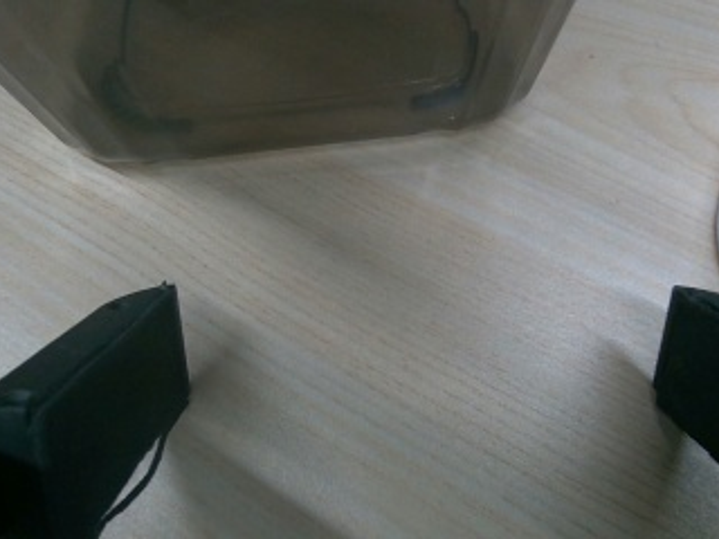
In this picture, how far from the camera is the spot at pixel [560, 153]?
about 12.3 cm

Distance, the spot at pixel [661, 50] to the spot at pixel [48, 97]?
about 15.9 cm

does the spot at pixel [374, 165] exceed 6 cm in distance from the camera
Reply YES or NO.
YES

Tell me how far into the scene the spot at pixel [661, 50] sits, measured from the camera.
about 13.9 cm

